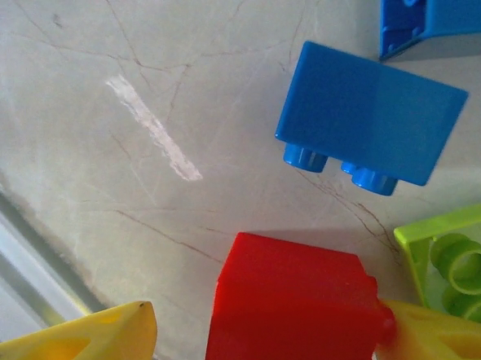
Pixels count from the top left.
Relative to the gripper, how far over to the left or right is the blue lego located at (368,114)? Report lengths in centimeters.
right: 2.0

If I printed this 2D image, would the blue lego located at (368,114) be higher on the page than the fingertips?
yes

